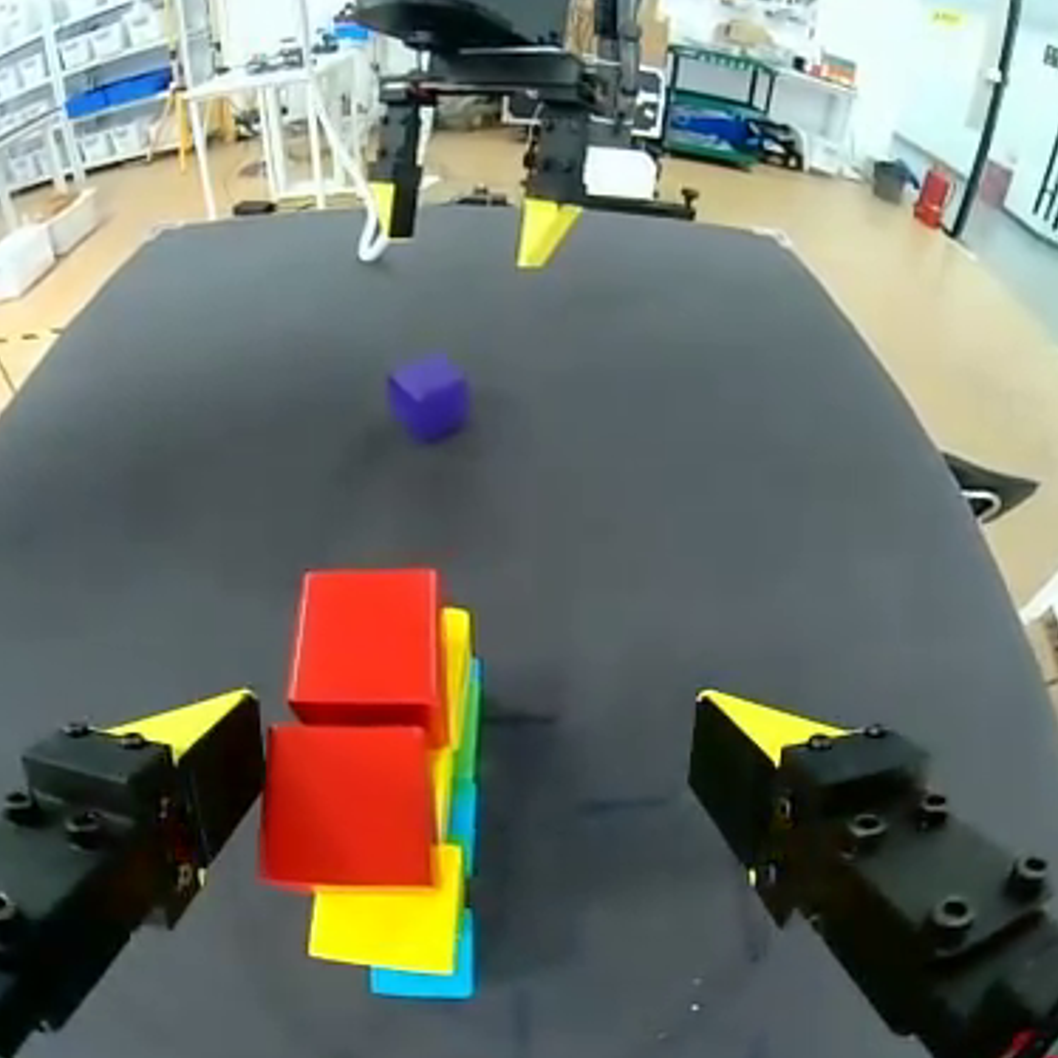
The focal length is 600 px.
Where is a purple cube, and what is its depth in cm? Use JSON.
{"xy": [428, 391], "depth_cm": 30.2}
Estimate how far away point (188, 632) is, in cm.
23.5
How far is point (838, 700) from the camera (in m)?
0.220
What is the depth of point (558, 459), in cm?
31.3
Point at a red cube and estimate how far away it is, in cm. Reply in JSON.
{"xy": [371, 640], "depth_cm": 11.0}
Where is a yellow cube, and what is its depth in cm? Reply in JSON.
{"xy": [383, 929], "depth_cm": 9.6}
